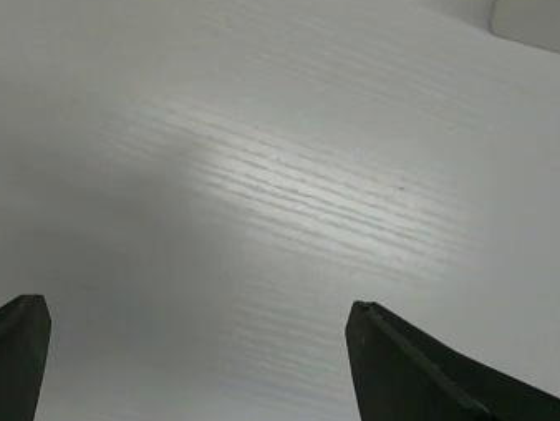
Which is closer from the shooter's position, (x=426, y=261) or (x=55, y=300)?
(x=55, y=300)

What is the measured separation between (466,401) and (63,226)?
226mm

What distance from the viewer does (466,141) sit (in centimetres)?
30.5

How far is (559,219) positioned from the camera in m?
0.315

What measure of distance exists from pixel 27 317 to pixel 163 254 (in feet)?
0.526

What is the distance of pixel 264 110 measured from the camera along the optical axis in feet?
0.951

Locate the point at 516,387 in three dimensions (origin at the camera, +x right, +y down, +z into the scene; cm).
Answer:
(3.4, 2.5, 9.7)

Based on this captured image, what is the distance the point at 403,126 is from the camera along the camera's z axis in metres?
0.300

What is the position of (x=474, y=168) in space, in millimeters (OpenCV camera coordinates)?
(87, -19, 307)

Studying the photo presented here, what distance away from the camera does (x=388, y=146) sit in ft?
0.984

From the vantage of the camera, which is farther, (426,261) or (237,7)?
(426,261)

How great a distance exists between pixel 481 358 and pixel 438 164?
9.3cm

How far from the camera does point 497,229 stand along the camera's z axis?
1.018 feet

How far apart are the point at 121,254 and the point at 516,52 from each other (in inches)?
7.81

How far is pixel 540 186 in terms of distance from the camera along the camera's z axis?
31.2 cm

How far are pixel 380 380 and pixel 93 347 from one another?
0.634 feet

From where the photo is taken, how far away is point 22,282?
0.912 ft

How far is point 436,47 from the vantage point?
300 millimetres

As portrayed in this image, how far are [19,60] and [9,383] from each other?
0.640 ft

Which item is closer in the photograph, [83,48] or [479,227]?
[83,48]

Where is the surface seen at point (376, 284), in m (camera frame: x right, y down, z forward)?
(0.043, 0.034, 0.303)
